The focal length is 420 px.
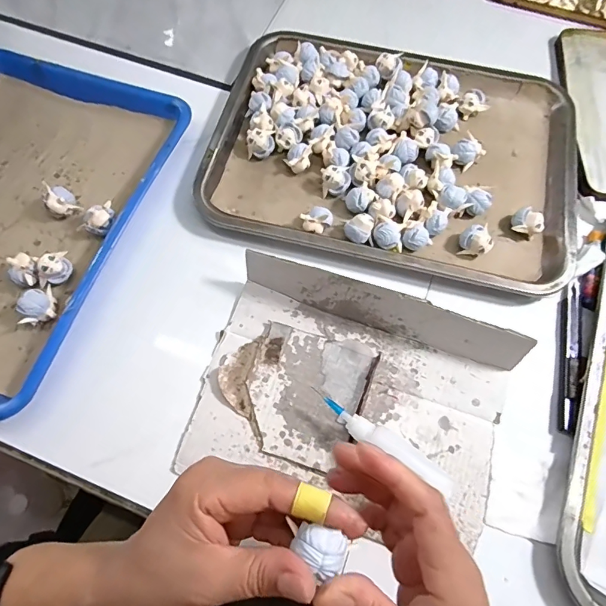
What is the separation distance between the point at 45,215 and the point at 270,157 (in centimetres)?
21.9

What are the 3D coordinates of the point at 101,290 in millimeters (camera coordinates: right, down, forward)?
(-179, -11, 371)

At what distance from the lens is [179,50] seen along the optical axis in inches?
18.54

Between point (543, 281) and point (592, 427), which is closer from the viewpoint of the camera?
point (592, 427)

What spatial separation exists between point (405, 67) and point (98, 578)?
496 mm

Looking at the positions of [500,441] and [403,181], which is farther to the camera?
[403,181]

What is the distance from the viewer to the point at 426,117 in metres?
0.39

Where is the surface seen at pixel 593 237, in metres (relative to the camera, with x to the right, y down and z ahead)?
(0.265, -0.060, 0.381)

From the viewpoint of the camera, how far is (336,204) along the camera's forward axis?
1.305ft

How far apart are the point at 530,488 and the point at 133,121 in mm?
490

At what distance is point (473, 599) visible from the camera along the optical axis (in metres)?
0.19

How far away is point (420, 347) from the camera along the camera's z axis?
34.7 cm

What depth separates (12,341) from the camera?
1.150 feet

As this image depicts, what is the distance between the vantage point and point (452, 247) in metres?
0.38

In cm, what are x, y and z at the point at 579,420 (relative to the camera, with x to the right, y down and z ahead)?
(21.1, 8.9, 31.9)

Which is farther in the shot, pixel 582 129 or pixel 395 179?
pixel 582 129

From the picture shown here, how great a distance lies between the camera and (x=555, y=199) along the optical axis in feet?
1.29

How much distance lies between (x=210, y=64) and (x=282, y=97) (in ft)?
0.37

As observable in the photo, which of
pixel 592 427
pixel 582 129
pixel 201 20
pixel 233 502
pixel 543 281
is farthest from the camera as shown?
pixel 201 20

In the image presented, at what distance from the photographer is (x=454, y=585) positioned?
188 mm

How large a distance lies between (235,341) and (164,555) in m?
0.18

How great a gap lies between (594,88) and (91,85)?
533 millimetres

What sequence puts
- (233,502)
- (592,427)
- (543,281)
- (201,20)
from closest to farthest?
(233,502), (592,427), (543,281), (201,20)
